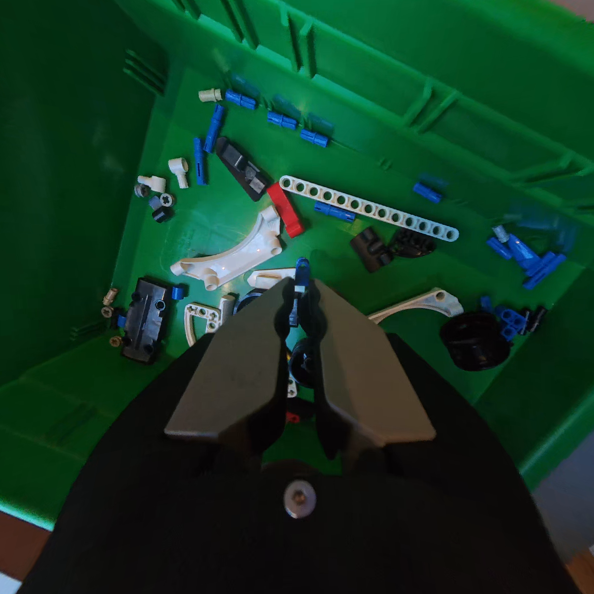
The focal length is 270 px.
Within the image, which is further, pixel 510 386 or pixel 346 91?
pixel 510 386

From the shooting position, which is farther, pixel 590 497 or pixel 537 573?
pixel 590 497

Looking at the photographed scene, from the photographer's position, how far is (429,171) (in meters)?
0.133

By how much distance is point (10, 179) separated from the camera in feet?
0.378

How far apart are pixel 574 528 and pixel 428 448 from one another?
281mm

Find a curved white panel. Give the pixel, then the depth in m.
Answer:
(230, 252), 0.172 m

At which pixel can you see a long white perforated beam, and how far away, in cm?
[368,208], 15.9 cm

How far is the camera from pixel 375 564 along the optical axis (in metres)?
0.041

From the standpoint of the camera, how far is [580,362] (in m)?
0.136

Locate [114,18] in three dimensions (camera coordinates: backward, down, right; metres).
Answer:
(-0.124, -0.119, -0.078)

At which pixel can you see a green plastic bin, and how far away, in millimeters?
(365, 68), 89 millimeters

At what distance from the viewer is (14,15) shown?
0.318ft

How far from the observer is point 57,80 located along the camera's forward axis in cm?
11.6

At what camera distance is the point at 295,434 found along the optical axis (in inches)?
7.76

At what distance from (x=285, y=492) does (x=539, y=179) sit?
0.128m

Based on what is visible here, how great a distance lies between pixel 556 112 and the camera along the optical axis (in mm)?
71

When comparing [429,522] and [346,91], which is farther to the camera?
[346,91]

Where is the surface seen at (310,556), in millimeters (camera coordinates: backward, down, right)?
(-42, 41, 2)

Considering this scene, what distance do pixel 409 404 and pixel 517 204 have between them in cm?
11.1

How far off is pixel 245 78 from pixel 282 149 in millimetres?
35
